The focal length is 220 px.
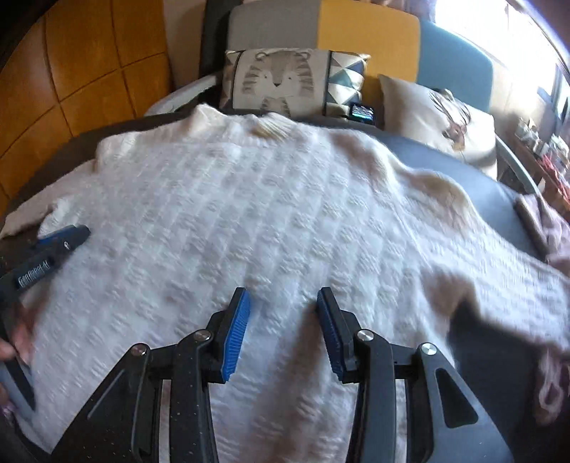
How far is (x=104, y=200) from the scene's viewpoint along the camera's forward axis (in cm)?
17.8

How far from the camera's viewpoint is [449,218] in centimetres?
15.1

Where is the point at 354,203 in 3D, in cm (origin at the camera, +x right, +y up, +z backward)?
(5.6, 2.7, -16.2)

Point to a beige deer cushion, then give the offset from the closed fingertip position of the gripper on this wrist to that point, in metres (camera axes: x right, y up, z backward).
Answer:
(445, 118), offset (0.516, 0.417, -0.335)

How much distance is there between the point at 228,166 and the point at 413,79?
79.7cm

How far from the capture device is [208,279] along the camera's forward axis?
0.13 m

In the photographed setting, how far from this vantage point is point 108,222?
15.8 cm

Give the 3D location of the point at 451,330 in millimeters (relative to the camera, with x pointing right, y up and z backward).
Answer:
(109, -60, -100)

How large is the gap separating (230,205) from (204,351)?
117 mm

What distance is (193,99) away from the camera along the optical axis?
614mm

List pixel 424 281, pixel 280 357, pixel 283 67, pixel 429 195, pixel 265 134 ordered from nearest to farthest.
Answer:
1. pixel 280 357
2. pixel 424 281
3. pixel 429 195
4. pixel 265 134
5. pixel 283 67

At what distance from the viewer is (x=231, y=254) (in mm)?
138

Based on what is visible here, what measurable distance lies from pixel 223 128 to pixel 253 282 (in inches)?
7.87

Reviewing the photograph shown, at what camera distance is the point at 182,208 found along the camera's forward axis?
163 mm

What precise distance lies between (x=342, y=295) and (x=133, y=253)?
151mm

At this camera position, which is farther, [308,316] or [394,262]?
[394,262]

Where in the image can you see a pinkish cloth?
(549, 235)

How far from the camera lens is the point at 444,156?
0.27m

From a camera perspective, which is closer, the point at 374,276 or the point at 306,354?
the point at 306,354
